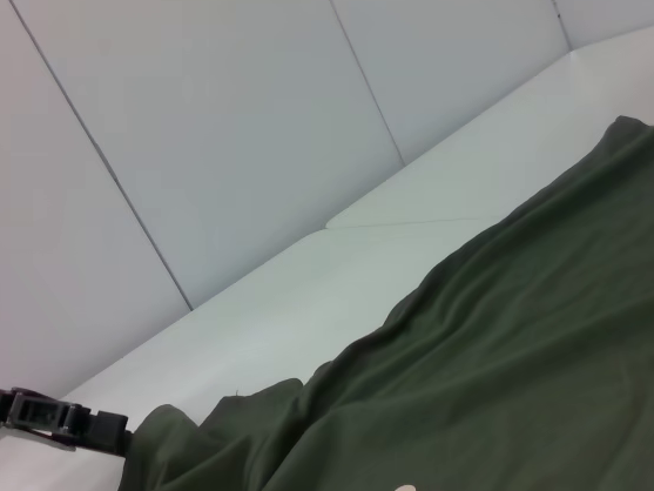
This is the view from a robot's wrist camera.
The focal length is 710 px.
Of point (x=566, y=457) and point (x=597, y=192), which one is farther from the camera? Reply in plain English.
Comparing point (x=597, y=192) with point (x=566, y=457), the object at greater depth is point (x=597, y=192).

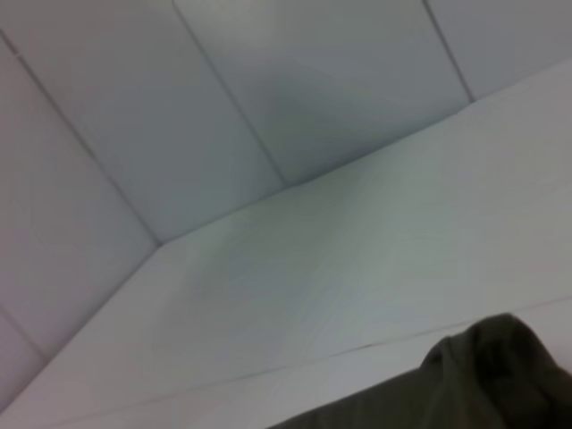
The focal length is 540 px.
Of point (x=15, y=55) and point (x=504, y=209), which one is farther from the camera? Reply in plain English.
Comparing point (x=504, y=209) with point (x=15, y=55), the object at greater depth is point (x=15, y=55).

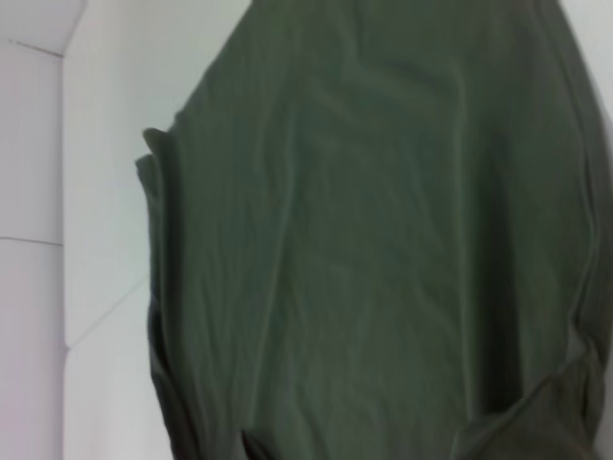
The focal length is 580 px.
Of point (x=343, y=407) and point (x=590, y=311), which one is farther from the camera? Reply in plain English.
Comparing point (x=590, y=311) with point (x=343, y=407), the object at greater depth is point (x=343, y=407).

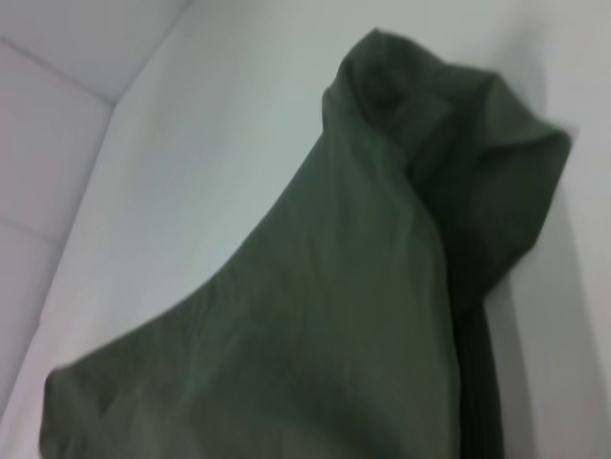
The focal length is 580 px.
Of point (x=547, y=109) and point (x=495, y=438), which one is farther from the camera? Reply in plain English.
Comparing point (x=495, y=438) with point (x=547, y=109), the object at greater depth is point (x=547, y=109).

